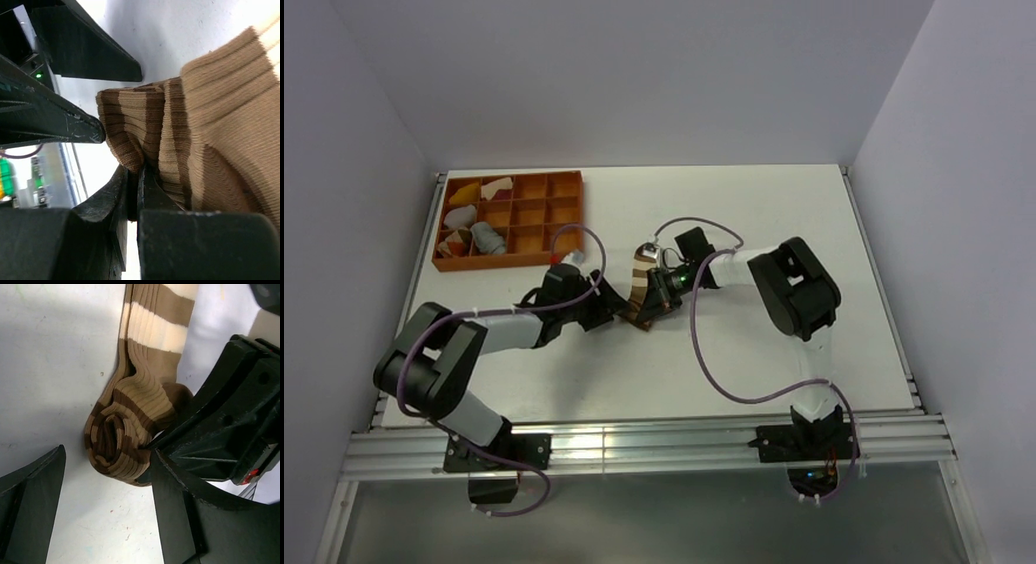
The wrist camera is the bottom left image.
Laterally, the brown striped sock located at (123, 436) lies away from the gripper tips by 11 millimeters to the right.
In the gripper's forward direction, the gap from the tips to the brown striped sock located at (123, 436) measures 13 millimeters.
